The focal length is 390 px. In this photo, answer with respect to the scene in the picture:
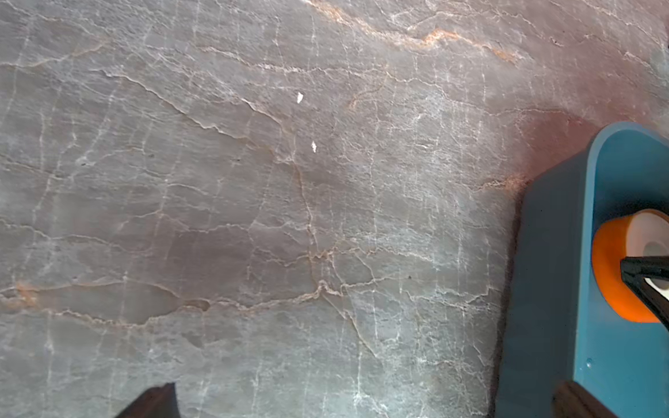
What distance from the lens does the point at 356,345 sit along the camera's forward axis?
20.4 centimetres

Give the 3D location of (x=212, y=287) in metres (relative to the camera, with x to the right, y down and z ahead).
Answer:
(-0.056, 0.034, 0.190)

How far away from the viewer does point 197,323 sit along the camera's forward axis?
0.606ft

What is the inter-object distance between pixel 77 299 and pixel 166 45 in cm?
12.3

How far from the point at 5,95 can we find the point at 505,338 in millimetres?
274

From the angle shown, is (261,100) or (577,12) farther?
(577,12)

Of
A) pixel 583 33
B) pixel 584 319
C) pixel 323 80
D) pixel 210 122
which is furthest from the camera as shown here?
pixel 583 33

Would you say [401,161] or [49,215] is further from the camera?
[401,161]

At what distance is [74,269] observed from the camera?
0.175 meters

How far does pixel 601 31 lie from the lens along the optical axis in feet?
1.098

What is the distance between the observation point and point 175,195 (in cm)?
19.4

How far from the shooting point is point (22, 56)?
18.7 cm

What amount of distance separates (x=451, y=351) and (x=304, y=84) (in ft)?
0.548

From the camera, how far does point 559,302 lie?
18.3 cm

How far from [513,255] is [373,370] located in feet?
0.383

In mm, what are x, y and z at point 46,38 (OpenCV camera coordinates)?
(-137, -77, 192)

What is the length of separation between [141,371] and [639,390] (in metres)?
0.294

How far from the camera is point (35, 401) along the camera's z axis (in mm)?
163

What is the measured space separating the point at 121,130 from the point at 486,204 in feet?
0.698

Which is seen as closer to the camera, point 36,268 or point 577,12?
point 36,268

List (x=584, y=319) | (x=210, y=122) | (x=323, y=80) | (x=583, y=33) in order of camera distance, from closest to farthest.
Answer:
(x=584, y=319)
(x=210, y=122)
(x=323, y=80)
(x=583, y=33)

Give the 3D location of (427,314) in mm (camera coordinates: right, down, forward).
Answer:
(53, 55, 220)

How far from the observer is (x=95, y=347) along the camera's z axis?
172 mm
